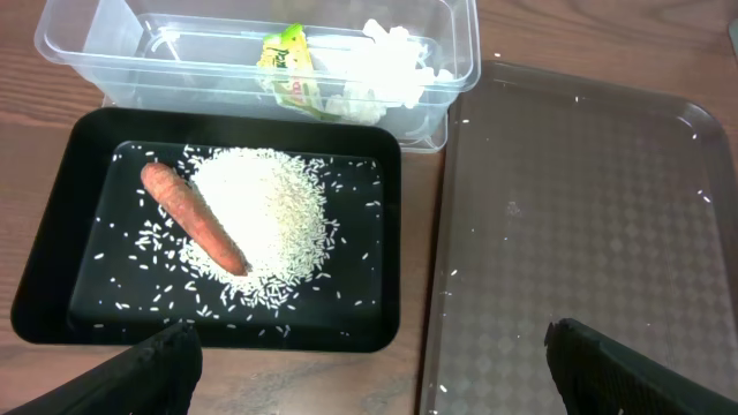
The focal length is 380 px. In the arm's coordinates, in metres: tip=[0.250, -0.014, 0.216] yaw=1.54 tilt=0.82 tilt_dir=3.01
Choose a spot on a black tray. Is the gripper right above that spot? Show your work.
Black tray: pixel (67, 295)
Spot straight below the gripper: (338, 346)
Offset right in the picture ≈ -0.216 m
Offset up in the picture ≈ 0.034 m
Picture right, in the arm's axes = (cos(yaw), sin(yaw)) = (cos(1.54), sin(1.54)) = (0.031, 1.000)
Picture up, in the arm's axes = (-sin(yaw), cos(yaw)) = (-1.000, 0.031)
Move = offset right × picture right + offset up × picture up = -0.216 × (0.031, 1.000) + 0.034 × (-1.000, 0.031) = (-0.041, -0.215) m
Goal = tip + move = (0.250, -0.014) + (-0.041, -0.215) = (0.209, -0.229) m
Distance to move = √((-0.041)² + (-0.215)²) = 0.219 m
Lined up (within 0.02 m)? 0.219 ≥ 0.02, so no
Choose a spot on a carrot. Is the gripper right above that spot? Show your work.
Carrot: pixel (170, 190)
Spot straight below the gripper: (338, 346)
Offset right in the picture ≈ -0.145 m
Offset up in the picture ≈ 0.119 m
Picture right, in the arm's axes = (cos(yaw), sin(yaw)) = (cos(1.54), sin(1.54)) = (0.031, 1.000)
Picture up, in the arm's axes = (-sin(yaw), cos(yaw)) = (-1.000, 0.031)
Move = offset right × picture right + offset up × picture up = -0.145 × (0.031, 1.000) + 0.119 × (-1.000, 0.031) = (-0.123, -0.141) m
Goal = tip + move = (0.250, -0.014) + (-0.123, -0.141) = (0.127, -0.155) m
Distance to move = √((-0.123)² + (-0.141)²) = 0.187 m
Lined up (within 0.02 m)? 0.187 ≥ 0.02, so no
